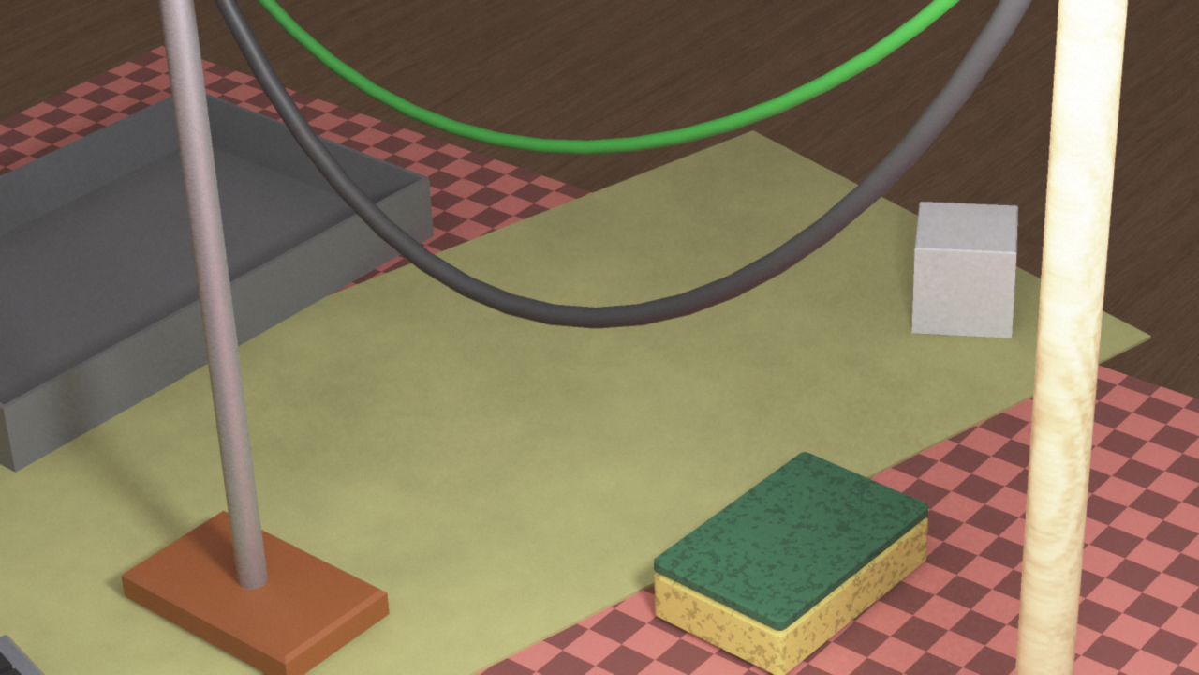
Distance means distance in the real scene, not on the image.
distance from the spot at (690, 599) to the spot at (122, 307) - 39cm
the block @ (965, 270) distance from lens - 120cm
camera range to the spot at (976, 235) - 121cm
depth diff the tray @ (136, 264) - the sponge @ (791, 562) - 29cm
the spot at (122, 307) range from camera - 127cm
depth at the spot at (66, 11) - 331cm
